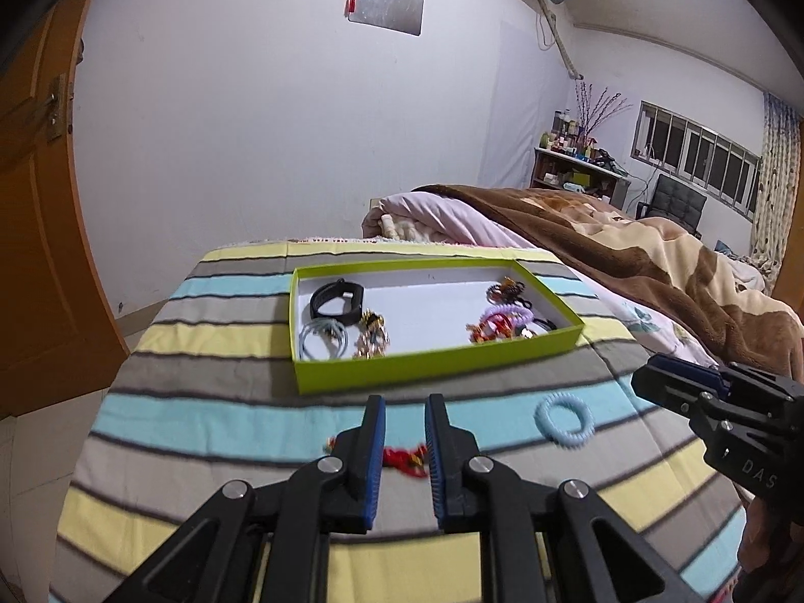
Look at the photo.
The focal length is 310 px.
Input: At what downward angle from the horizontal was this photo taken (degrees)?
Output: 33 deg.
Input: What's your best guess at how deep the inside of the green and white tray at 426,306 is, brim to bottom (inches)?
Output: 1.2 inches.
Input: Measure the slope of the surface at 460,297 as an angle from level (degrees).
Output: 2 deg.
